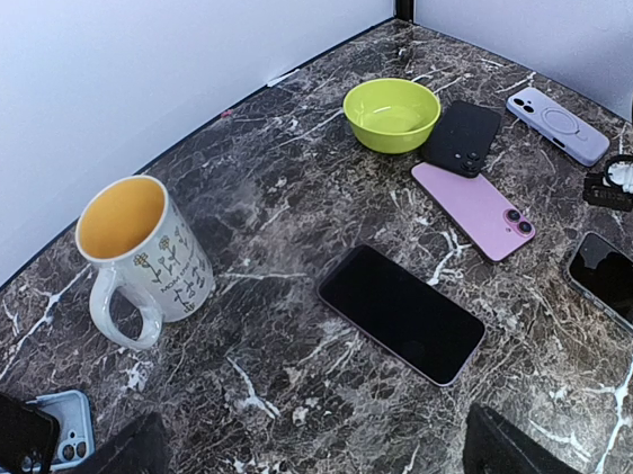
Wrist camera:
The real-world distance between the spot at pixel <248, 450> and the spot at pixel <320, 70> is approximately 0.53 m.
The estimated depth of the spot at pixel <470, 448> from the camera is 0.09 m.
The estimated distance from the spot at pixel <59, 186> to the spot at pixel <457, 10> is 0.76 m.
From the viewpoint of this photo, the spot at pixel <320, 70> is 0.58 m away.
